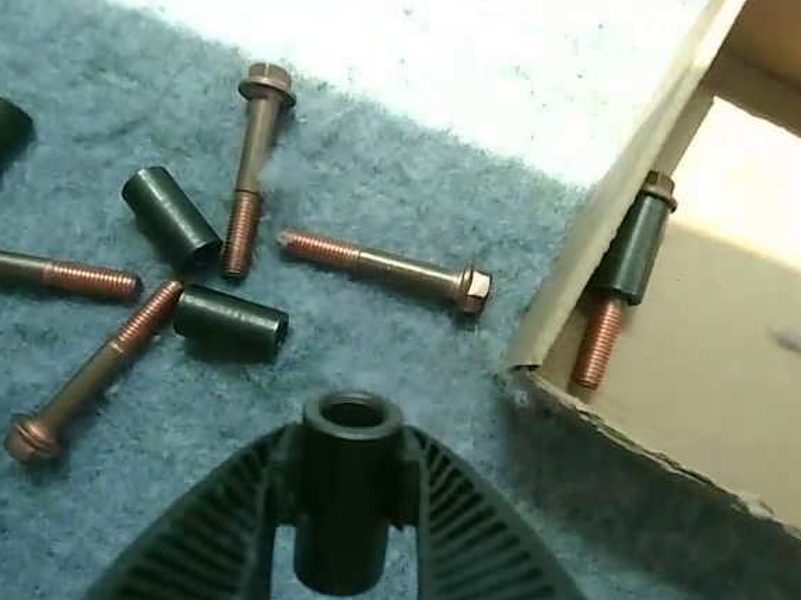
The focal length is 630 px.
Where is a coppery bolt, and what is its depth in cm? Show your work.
Pixel: (467, 287)
Edges: (286, 228), (486, 295)
Size in the image = √((486 - 286)² + (295 - 228)²) = 211 px
Physical size ≈ 7.3 cm
Depth = focal length · physical size / size in the image = 630 · 7.3 / 211 = 21.8 cm
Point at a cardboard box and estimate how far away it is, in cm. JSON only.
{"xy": [703, 392], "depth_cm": 21.6}
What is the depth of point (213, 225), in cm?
22.4
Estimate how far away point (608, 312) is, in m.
0.21
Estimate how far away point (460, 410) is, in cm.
21.5
